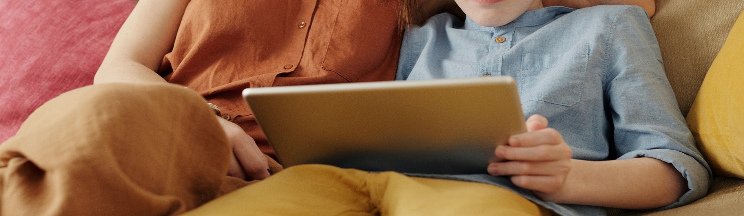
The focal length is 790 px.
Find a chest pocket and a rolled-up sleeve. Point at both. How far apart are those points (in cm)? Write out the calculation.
Chest pocket: pixel (554, 77), depth ≈ 84.5 cm
Rolled-up sleeve: pixel (648, 105), depth ≈ 80.9 cm
Difference in the image plane ≈ 9.3 cm
Depth difference = 84.5 - 80.9 = 3.6 cm
Straight-line distance = sqrt(difference in the image plane^2 + depth difference^2) = sqrt(9.3^2 + 3.6^2) = 10.0 cm
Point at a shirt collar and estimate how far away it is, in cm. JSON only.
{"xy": [524, 19], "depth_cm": 94.5}
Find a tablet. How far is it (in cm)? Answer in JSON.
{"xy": [390, 123], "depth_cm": 66.3}
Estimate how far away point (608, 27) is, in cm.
87.5
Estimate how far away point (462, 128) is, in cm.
65.4
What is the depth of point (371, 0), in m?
0.996
